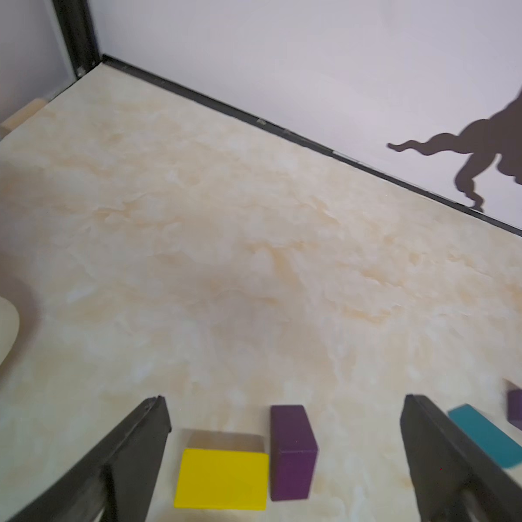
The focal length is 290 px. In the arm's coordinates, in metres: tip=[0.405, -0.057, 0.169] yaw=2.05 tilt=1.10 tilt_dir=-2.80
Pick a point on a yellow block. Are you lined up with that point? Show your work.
Yellow block: at (222, 478)
Spot straight below the gripper: (228, 446)
Error right in the image ≈ -0.005 m
Error up in the image ≈ -0.018 m
Image right, in the arm's axes = (cos(yaw), sin(yaw)) = (cos(2.05), sin(2.05)) = (-0.461, 0.887)
Image up, in the arm's axes = (-sin(yaw), cos(yaw)) = (-0.887, -0.461)
Move = error right × image right + error up × image up = -0.005 × (-0.461, 0.887) + (-0.018) × (-0.887, -0.461) = (0.018, 0.004) m
New position = tip + move = (0.405, -0.057) + (0.018, 0.004) = (0.423, -0.053) m
Length of the move = √(0.018² + 0.004²) = 0.018 m
Lined up (within 0.02 m)? 0.018 < 0.02, so yes
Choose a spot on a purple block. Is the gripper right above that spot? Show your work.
Purple block: at (292, 451)
Spot straight below the gripper: (228, 446)
Error right in the image ≈ 0.040 m
Error up in the image ≈ -0.004 m
Image right, in the arm's axes = (cos(yaw), sin(yaw)) = (cos(2.05), sin(2.05)) = (-0.461, 0.887)
Image up, in the arm's axes = (-sin(yaw), cos(yaw)) = (-0.887, -0.461)
Move = error right × image right + error up × image up = 0.040 × (-0.461, 0.887) + (-0.004) × (-0.887, -0.461) = (-0.015, 0.037) m
New position = tip + move = (0.405, -0.057) + (-0.015, 0.037) = (0.390, -0.020) m
Length of the move = √((-0.015)² + 0.037²) = 0.040 m
Lined up (within 0.02 m)? 0.040 ≥ 0.02, so no
